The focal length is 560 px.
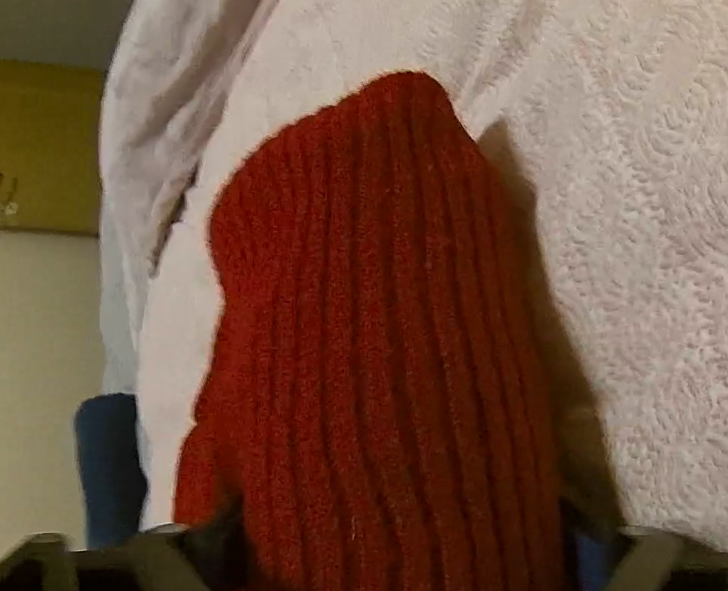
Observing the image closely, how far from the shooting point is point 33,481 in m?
1.444

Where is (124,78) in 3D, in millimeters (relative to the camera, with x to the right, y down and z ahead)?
(-256, -239, 538)

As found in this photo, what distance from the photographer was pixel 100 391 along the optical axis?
1.701 m

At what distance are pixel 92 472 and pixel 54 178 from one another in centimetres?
157.7

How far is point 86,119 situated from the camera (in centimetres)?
200.1

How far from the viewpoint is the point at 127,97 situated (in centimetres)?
54.6

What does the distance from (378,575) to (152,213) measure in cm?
59.3

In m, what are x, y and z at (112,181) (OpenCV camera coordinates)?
(-0.291, -0.139, 0.604)

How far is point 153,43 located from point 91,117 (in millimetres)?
1828

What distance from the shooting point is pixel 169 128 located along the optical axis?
0.546 meters

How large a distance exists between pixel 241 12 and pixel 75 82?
204.3cm

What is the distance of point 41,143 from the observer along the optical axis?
1.841m

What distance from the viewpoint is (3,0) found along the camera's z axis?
2.314 metres

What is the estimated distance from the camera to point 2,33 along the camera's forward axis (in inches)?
97.41

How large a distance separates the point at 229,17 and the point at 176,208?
0.776 feet

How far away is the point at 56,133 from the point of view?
1890 mm

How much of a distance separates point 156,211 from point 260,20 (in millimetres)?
264

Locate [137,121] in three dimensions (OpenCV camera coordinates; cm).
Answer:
(-24.1, -19.2, 55.5)
